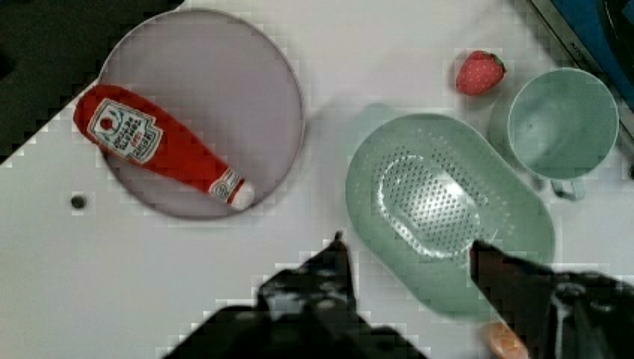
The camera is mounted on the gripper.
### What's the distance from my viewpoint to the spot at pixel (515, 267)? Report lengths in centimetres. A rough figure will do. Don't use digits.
fifteen centimetres

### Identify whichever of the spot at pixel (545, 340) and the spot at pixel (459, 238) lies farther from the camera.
the spot at pixel (459, 238)

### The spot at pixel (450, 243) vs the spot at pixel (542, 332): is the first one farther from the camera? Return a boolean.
true

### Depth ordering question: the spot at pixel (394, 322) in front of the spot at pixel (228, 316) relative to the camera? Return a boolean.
false

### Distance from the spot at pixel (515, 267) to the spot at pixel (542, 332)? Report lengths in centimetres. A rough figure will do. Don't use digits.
three centimetres

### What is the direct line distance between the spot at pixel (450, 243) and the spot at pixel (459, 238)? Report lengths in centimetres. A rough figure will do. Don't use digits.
one centimetre

